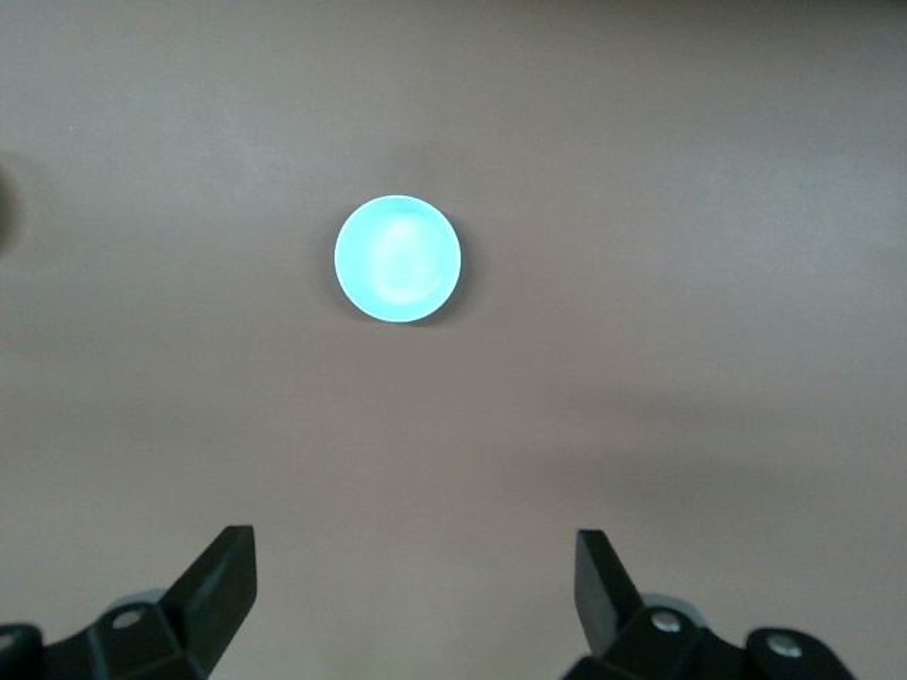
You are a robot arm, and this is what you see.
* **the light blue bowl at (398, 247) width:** 12.1 cm.
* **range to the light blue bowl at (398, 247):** 55.6 cm.
